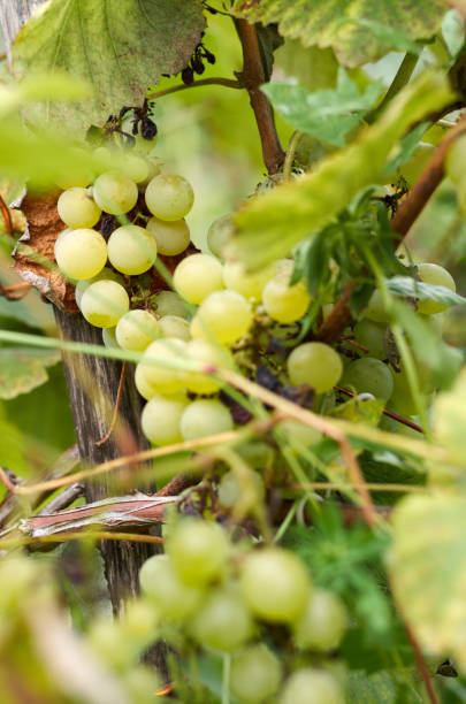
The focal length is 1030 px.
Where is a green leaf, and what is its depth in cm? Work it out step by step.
Pixel: (329, 181)
Opposite edges: (233, 257), (447, 84)
Apparent span = √((447 − 233)² + (257 − 84)²) = 275 px
Actual span ≈ 6.5 cm
Distance from the camera = focal length × actual span ÷ apparent span = 1030 × 6.5 ÷ 275 = 24.3 cm
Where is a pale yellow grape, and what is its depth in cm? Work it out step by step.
Pixel: (222, 316)
Opposite edges: (191, 329), (250, 306)
Apparent span = √((250 − 191)² + (329 − 306)²) = 63 px
Actual span ≈ 1.7 cm
Distance from the camera = focal length × actual span ÷ apparent span = 1030 × 1.7 ÷ 63 = 27.8 cm
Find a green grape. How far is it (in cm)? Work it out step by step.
Pixel: (275, 584)
Opposite edges: (258, 550), (292, 621)
Apparent span = √((292 − 258)² + (621 − 550)²) = 79 px
Actual span ≈ 1.6 cm
Distance from the camera = focal length × actual span ÷ apparent span = 1030 × 1.6 ÷ 79 = 20.9 cm
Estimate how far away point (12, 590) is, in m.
0.201
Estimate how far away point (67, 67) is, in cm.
37.5
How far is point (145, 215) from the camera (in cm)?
36.8
